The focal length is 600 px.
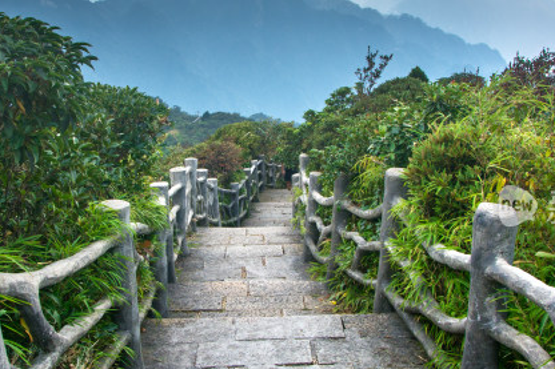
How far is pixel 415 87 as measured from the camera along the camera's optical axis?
1630 cm

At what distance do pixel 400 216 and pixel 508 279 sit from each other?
1575 mm

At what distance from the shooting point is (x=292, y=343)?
3891 mm

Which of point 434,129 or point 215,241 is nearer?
point 434,129

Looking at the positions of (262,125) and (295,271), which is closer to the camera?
(295,271)

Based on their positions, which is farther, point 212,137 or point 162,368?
point 212,137

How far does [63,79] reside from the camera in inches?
107

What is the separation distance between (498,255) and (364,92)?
1634 cm

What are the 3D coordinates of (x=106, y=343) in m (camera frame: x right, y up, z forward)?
(-0.85, -0.79, 2.93)

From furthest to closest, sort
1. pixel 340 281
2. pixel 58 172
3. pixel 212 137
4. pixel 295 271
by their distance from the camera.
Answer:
pixel 212 137 → pixel 295 271 → pixel 340 281 → pixel 58 172

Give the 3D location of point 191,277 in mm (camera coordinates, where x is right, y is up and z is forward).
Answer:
(-882, -957, 6079)

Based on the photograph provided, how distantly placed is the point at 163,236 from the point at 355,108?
9687 millimetres

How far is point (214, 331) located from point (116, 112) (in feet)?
10.2

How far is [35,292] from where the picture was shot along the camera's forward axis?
2.08 meters

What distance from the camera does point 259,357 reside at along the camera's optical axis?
3.70 metres

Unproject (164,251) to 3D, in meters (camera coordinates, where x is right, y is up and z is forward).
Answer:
(-0.97, -0.57, 5.09)

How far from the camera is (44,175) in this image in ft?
9.90

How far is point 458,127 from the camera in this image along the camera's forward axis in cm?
366

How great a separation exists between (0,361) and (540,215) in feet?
7.71

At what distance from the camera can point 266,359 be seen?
3.69 metres

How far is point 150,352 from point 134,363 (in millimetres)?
572

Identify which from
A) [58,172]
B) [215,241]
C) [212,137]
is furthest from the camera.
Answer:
[212,137]

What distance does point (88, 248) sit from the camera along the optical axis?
267 centimetres
